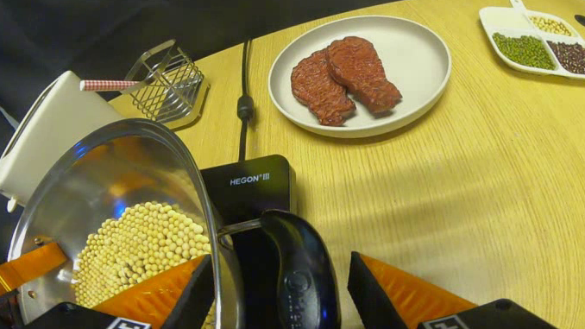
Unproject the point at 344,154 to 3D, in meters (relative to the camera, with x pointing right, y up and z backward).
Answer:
(0.049, 0.011, -0.257)

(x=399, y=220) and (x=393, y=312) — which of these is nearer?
(x=393, y=312)

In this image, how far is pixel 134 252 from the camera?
194mm

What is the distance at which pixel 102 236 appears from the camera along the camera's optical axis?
216 millimetres

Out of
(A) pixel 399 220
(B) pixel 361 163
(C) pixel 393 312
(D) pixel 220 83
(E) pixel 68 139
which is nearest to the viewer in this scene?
(C) pixel 393 312

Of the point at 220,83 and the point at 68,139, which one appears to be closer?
the point at 68,139

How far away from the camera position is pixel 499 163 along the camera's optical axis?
19.0 cm

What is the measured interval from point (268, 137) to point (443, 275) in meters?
0.230

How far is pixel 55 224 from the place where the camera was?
0.206 m

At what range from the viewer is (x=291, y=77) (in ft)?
1.015

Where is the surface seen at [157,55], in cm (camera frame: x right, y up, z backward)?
(-20.4, 18.4, -35.3)

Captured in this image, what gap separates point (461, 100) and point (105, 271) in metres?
0.388

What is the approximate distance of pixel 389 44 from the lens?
0.305 m

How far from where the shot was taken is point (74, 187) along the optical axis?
0.211 metres

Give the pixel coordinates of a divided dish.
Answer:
(538,48)

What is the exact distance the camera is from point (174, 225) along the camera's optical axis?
0.199 meters

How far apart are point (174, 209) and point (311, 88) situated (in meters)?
0.197

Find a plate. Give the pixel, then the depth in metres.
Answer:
(418, 57), 0.276 metres

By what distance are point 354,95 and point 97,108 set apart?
0.374m
